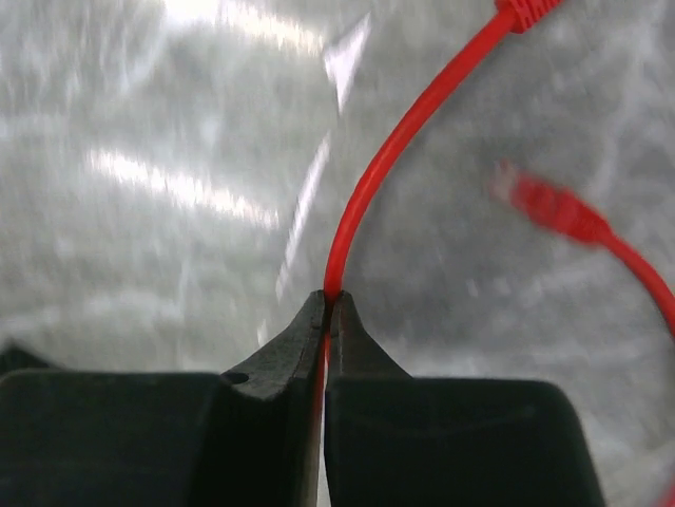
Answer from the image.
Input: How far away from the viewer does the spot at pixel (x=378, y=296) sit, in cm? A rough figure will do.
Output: Close to 16 cm.
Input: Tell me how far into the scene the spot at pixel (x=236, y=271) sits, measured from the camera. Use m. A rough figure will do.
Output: The depth is 0.16 m.
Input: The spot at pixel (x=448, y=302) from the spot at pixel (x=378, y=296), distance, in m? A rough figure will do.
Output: The distance is about 0.03 m.
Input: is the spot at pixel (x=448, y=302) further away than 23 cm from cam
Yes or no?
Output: No.
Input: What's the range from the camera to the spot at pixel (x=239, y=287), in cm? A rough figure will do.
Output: Around 16 cm.
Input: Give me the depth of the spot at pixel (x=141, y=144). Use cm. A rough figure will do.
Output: Its depth is about 14 cm.
